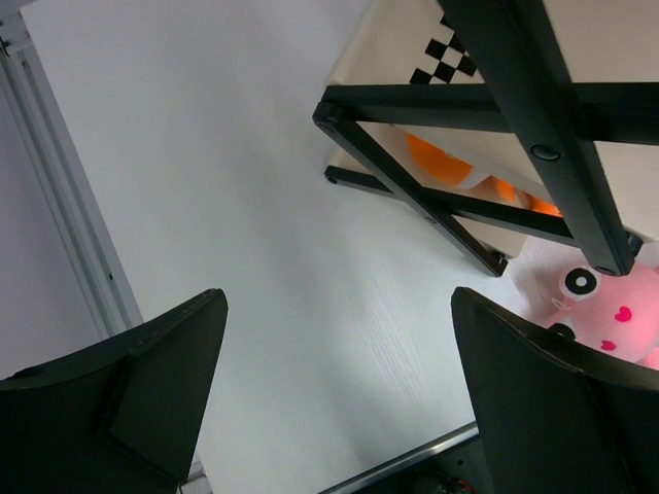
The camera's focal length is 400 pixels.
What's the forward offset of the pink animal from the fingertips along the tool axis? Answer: 13.0 cm.
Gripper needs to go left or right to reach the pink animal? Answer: Right.
